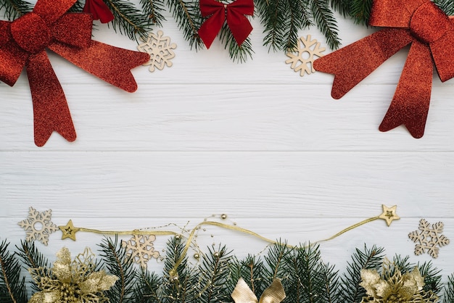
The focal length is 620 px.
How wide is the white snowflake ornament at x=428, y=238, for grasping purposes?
40 mm
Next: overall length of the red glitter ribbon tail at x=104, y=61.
96 mm
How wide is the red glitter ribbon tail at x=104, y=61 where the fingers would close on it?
34 mm
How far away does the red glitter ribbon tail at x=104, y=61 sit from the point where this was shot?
612 mm
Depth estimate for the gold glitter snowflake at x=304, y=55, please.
623 mm
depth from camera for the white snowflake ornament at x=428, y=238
636 mm
